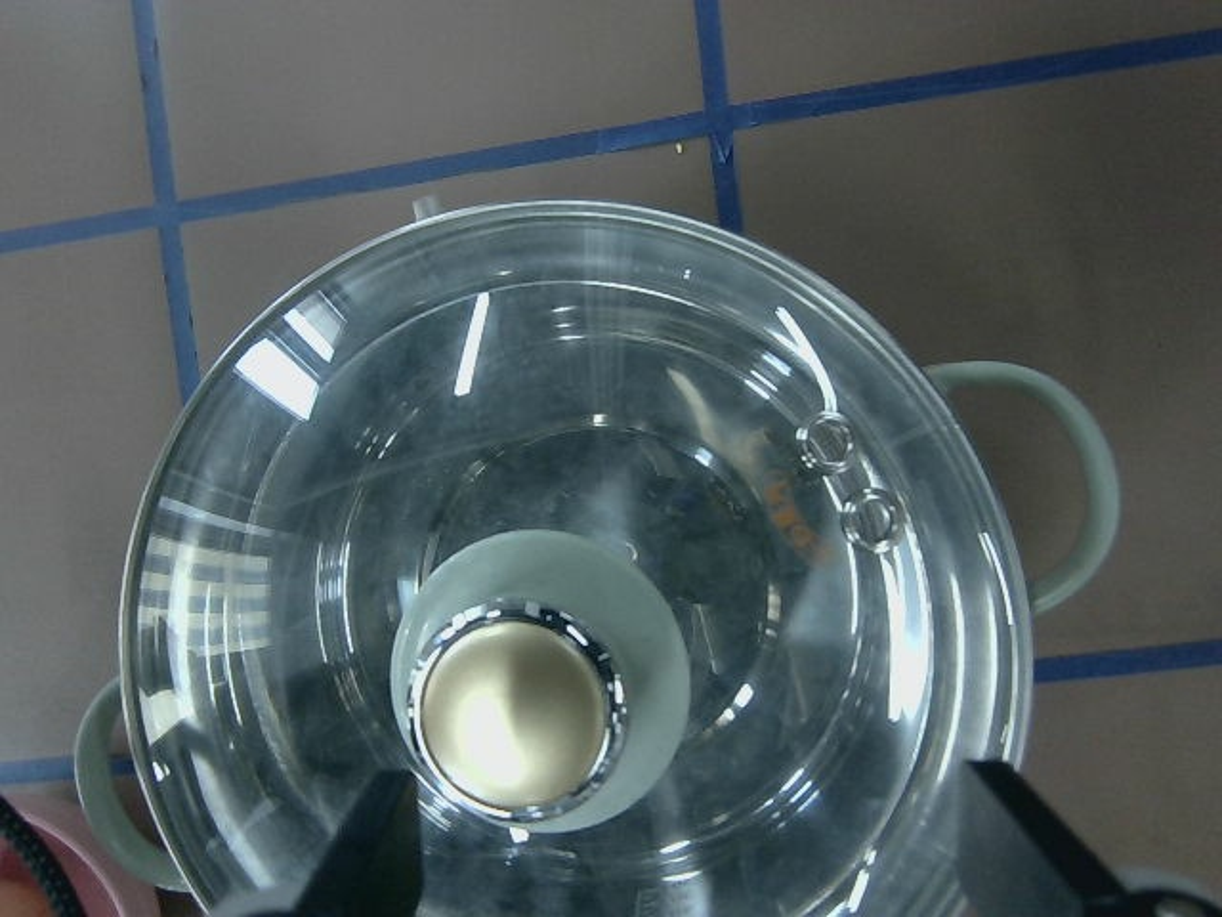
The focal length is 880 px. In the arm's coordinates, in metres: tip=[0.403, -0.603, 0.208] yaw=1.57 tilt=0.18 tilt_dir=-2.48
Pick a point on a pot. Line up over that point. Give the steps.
Pot: at (673, 660)
Where the gripper would land: (690, 721)
Gap right in the picture ~ -0.004 m
Gap up in the picture ~ 0.014 m
Picture right, in the arm's axes = (cos(yaw), sin(yaw)) = (cos(1.57), sin(1.57)) = (0.001, 1.000)
Picture up, in the arm's axes = (-sin(yaw), cos(yaw)) = (-1.000, 0.001)
Move = gap right * picture right + gap up * picture up = -0.004 * (0.001, 1.000) + 0.014 * (-1.000, 0.001) = (-0.014, -0.004) m
Target = tip + move = (0.403, -0.603) + (-0.014, -0.004) = (0.389, -0.607) m
Length of the move = sqrt((-0.014)**2 + (-0.004)**2) = 0.015 m
Lined up already (within 0.02 m)? 0.015 < 0.02, so yes
